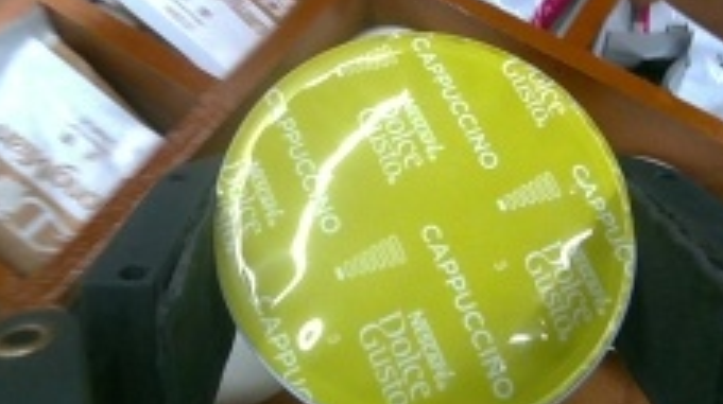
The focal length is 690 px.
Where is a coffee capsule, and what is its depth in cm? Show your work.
Pixel: (425, 236)
Opposite edges: (214, 233), (635, 233)
Size in the image = 635 - 214 = 421 px
Physical size: about 5.2 cm
Distance from the camera = focal length * physical size / size in the image = 690 * 5.2 / 421 = 8.5 cm
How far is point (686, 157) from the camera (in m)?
0.18
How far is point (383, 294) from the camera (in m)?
0.08
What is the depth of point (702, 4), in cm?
21.7
